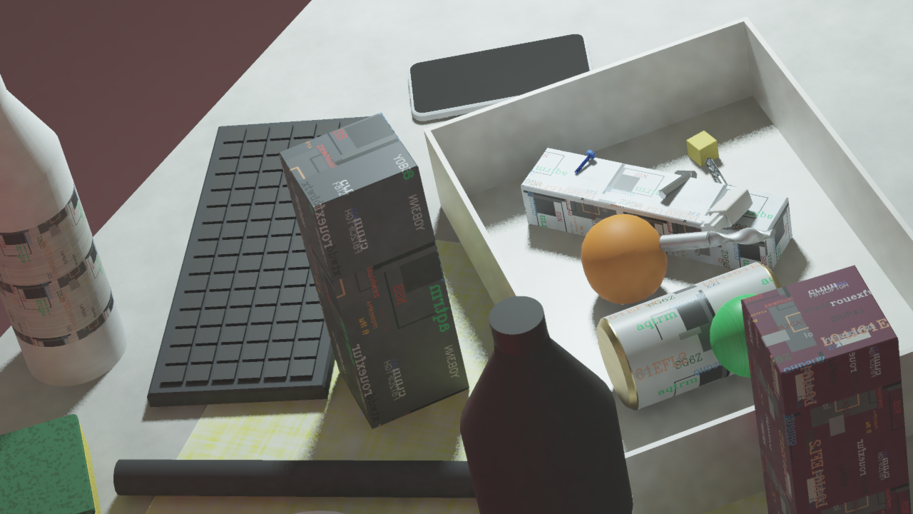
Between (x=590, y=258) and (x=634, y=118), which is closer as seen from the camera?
(x=590, y=258)

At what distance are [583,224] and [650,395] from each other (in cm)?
20.3

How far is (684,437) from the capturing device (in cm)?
162.1

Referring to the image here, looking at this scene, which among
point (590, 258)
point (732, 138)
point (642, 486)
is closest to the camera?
point (642, 486)

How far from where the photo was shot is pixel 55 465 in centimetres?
175.4

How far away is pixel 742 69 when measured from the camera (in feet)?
6.416

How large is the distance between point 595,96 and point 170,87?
4.867ft

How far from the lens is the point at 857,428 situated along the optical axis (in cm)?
151.3

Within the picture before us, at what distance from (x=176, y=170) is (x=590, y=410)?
707 millimetres

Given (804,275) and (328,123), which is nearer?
(804,275)

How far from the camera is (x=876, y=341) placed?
147.4 cm

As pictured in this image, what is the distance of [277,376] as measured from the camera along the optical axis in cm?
181.0

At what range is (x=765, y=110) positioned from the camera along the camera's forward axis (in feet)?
6.408

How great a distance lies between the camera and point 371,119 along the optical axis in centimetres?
170.2

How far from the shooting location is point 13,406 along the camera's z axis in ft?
6.097

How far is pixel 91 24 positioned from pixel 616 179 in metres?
1.725

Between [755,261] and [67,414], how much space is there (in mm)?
503

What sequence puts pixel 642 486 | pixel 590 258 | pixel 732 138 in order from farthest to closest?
pixel 732 138, pixel 590 258, pixel 642 486

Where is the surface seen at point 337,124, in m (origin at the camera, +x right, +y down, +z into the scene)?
(-0.093, -0.104, 2.012)

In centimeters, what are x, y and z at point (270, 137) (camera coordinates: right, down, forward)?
(-14.6, -9.4, 201.4)

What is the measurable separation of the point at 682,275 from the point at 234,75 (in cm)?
157.1

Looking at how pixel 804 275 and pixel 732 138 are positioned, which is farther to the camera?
pixel 732 138

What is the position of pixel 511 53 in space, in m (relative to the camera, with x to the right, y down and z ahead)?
(0.044, -0.163, 2.058)
